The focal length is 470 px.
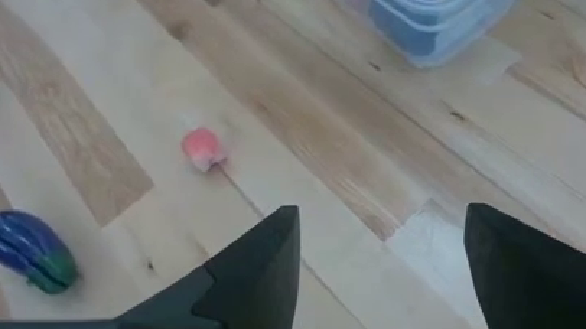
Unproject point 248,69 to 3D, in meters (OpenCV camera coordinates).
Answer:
(-0.035, -0.077, 0.383)

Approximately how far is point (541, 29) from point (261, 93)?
223 mm

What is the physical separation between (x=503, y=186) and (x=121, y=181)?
26.9 cm

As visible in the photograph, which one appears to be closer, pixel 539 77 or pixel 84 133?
pixel 539 77

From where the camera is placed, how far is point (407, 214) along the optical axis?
29.9cm

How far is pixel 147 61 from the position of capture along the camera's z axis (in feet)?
1.349

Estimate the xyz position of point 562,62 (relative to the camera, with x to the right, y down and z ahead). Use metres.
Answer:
(0.198, -0.075, 0.323)

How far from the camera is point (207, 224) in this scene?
329 millimetres

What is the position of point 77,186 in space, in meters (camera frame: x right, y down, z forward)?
(-0.159, 0.016, 0.367)

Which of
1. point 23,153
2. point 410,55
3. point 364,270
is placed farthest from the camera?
point 23,153

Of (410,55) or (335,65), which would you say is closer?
(410,55)

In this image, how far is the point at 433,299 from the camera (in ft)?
0.893

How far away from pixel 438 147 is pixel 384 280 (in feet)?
0.320

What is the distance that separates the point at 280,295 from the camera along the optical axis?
0.278ft

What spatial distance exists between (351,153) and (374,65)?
0.079 meters

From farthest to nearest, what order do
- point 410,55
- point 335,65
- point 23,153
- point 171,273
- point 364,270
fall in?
1. point 23,153
2. point 335,65
3. point 410,55
4. point 171,273
5. point 364,270

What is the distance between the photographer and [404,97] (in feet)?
1.113

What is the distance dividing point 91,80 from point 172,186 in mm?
140

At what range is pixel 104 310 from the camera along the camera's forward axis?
0.317 m

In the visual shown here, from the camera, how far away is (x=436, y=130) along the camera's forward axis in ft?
1.054

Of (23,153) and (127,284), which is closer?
(127,284)

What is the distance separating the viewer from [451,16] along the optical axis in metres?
0.275

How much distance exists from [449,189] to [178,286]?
0.847ft
